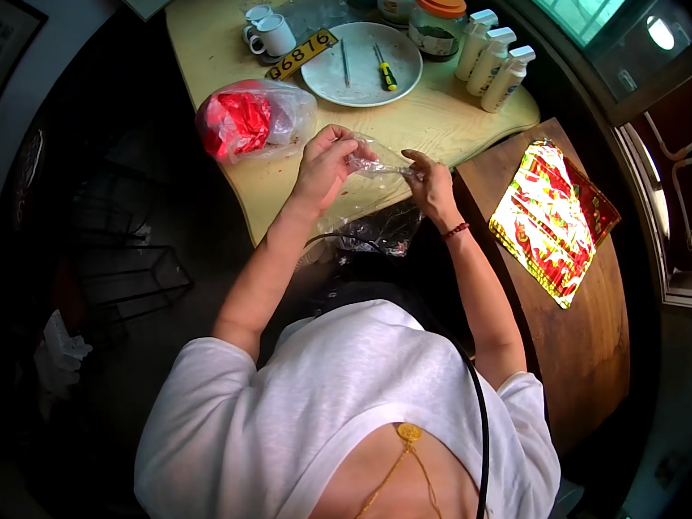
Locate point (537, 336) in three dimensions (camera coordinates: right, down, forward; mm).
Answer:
(409, 164, 467)

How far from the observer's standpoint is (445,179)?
37.4 cm

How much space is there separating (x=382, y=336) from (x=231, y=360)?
158 mm

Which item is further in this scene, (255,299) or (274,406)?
(255,299)

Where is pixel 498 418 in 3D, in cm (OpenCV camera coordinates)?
(14.4, 14.7, 19.6)

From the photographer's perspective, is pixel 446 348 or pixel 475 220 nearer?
pixel 446 348

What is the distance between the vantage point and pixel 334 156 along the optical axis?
30.5cm

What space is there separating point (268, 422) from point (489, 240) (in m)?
0.492

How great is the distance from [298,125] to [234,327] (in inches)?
18.26

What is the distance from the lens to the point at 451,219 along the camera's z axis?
1.222 ft

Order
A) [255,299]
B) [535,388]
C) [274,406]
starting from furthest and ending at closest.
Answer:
[255,299] → [535,388] → [274,406]

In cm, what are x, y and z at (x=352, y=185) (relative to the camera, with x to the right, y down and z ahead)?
(1.5, -16.6, 60.7)

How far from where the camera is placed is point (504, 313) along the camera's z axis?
33.8cm

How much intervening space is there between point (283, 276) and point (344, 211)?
0.266 meters

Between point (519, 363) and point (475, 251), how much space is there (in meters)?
0.170

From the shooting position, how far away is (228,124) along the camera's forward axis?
39.0 cm

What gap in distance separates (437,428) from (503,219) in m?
0.423

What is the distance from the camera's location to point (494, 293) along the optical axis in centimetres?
34.7

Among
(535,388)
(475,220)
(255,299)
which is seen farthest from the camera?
(475,220)

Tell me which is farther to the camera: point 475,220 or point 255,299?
point 475,220

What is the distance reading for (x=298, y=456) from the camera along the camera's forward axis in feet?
0.492

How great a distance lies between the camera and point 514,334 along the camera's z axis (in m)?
0.326

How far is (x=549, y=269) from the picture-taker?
0.462m
